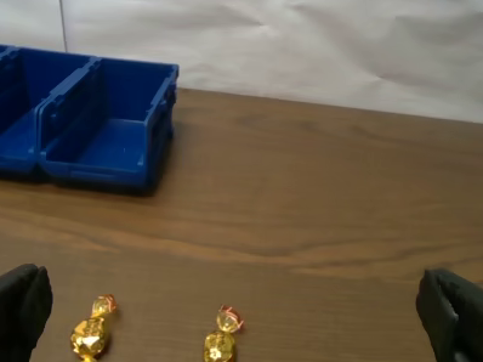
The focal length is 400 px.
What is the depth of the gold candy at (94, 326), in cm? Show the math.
Real size: about 1.9 cm
Endpoints: (86, 320), (110, 337)
Size in pixels = sqrt((110 - 86)^2 + (337 - 320)^2) = 29 px
Distance = focal length * real size / size in pixels = 400 * 1.9 / 29 = 26.2 cm
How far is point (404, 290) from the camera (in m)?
0.32
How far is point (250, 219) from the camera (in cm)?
37.5
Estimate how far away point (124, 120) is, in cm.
50.3
